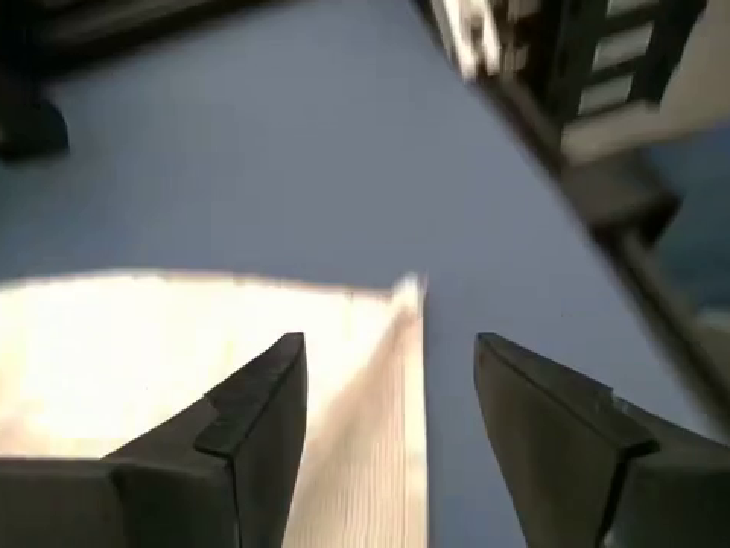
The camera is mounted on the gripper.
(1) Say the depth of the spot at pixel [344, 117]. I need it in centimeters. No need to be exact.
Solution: 22
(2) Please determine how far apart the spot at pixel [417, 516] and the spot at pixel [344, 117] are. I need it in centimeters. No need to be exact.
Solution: 16
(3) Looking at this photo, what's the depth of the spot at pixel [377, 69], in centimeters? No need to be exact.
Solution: 23
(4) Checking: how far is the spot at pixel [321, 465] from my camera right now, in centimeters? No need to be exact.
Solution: 14
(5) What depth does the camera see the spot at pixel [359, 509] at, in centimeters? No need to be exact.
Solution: 14
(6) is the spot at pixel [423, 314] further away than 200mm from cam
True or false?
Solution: false
